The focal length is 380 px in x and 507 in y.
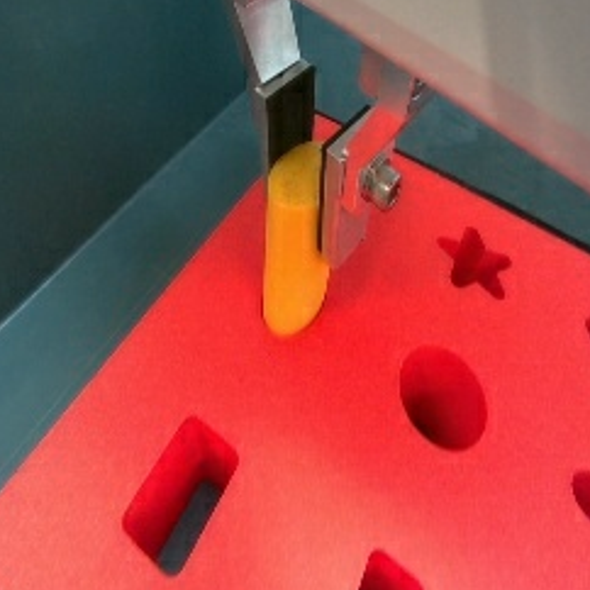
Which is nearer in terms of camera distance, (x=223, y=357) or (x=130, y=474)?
(x=130, y=474)

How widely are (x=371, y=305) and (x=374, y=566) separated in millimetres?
79

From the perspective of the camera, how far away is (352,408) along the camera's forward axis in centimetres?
14.6

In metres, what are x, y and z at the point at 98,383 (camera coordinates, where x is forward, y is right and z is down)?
(0.142, -0.074, 0.025)

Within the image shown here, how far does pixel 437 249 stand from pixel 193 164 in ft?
0.608

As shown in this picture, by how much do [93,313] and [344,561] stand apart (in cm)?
17.2

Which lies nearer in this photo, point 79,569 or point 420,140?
point 79,569

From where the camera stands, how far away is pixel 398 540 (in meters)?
0.123

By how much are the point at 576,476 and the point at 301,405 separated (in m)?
0.102

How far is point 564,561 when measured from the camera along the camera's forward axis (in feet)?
0.403

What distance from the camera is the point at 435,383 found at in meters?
0.171

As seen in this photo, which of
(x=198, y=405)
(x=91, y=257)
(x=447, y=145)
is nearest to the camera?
(x=198, y=405)

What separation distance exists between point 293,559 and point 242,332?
0.068 metres

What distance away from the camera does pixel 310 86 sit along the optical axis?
0.440 ft

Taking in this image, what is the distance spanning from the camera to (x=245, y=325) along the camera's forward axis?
0.161m

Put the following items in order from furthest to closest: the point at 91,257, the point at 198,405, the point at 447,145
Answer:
1. the point at 447,145
2. the point at 91,257
3. the point at 198,405

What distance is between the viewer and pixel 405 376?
0.538ft

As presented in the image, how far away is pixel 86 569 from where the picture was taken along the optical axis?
0.114 m

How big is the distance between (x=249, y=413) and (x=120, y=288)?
0.415ft

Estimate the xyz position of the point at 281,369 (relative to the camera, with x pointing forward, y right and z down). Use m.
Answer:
(0.152, -0.005, 0.022)

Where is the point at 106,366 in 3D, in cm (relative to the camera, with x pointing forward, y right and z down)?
(14.6, -7.3, 2.1)

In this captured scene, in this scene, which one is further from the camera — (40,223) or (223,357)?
(40,223)

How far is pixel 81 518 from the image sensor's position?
0.120 metres
